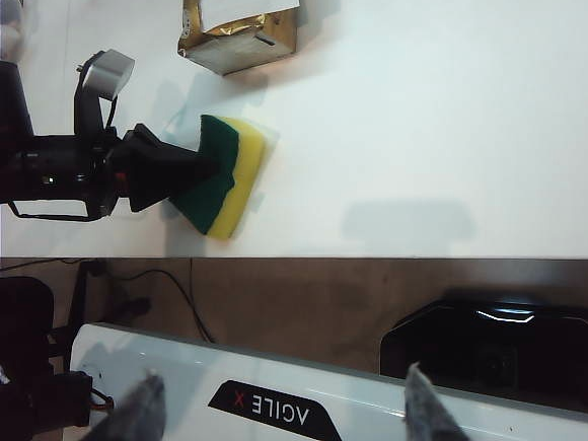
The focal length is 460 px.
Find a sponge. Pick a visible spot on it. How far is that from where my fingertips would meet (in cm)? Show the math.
Where the fingertips would meet: at (287, 375), depth ≈ 9.6 cm
Sponge: at (228, 178), depth ≈ 41.1 cm
Forward = object depth - fingertip depth = 41.1 - 9.6 = 31.5 cm
Right of the fingertips ≈ -8.2 cm
Down from the fingertips ≈ -5.3 cm
Distance = √(forward² + right² + down²) = √(31.5² + (-8.2)² + (-5.3)²) = 33.0 cm
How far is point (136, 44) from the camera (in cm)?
56.8
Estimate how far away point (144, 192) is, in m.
0.412
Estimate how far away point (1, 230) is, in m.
0.778
